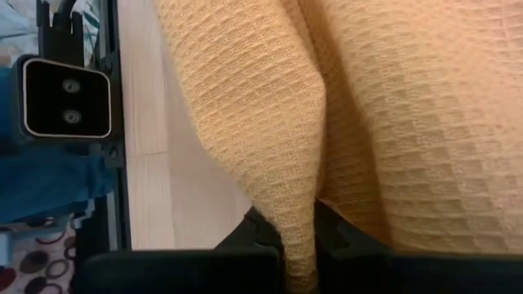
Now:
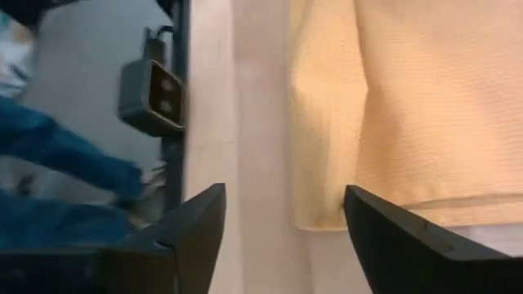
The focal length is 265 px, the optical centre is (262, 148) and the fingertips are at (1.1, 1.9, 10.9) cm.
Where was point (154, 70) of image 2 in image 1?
[40, 72]
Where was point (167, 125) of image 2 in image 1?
[81, 141]
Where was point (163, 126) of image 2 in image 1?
[76, 142]
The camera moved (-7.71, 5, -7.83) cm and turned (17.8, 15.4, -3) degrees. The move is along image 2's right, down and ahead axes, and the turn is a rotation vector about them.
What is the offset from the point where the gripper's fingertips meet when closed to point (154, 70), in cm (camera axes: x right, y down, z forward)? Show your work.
In image 1: (40, 72)
Lens distortion: small
Corrected for the turn = (40, 72) rotated by (-17.8, -15.4, 3) degrees = (-96, 130)
Disparity in x = -96 − 154 = -250 px
Pixels from centre = -96 − 262 = -358 px
Depth = (focal length × move right − pixels from centre × move ahead) ÷ disparity = (265 × (-7.71) − (-358) × (-7.83)) ÷ (-250) = (-2043.15 − 2803.14) ÷ (-250) = -4846.29 ÷ (-250) = 19.4 cm
Right of the camera = (x − centre x) × depth ÷ focal length = (154 − 262) × 19.4 ÷ 265 = -7.9 cm
Down from the camera = (y − centre y) × depth ÷ focal length = (70 − 148) × 19.4 ÷ 265 = -5.7 cm
From the fingertips = (right, down, depth) − fingertips = (-7.9, -5.7, 19.4) − (1.1, 1.9, 10.9) = (-9.0, -7.6, 8.5) cm
Between the fingers? no
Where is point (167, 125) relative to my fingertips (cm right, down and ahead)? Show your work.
In image 1: (81, 141)
Lens distortion: small
Corrected for the turn = (81, 141) rotated by (-17.8, -15.4, 3) degrees = (-65, 221)
Disparity in x = -65 − 167 = -232 px
Pixels from centre = -65 − 262 = -327 px
Depth = (focal length × move right − pixels from centre × move ahead) ÷ disparity = (265 × (-7.71) − (-327) × (-7.83)) ÷ (-232) = (-2043.15 − 2560.41) ÷ (-232) = -4603.56 ÷ (-232) = 19.8 cm
Right of the camera = (x − centre x) × depth ÷ focal length = (167 − 262) × 19.8 ÷ 265 = -7.1 cm
Down from the camera = (y − centre y) × depth ÷ focal length = (125 − 148) × 19.8 ÷ 265 = -1.7 cm
From the fingertips = (right, down, depth) − fingertips = (-7.1, -1.7, 19.8) − (1.1, 1.9, 10.9) = (-8.2, -3.6, 8.9) cm
Between the fingers? no
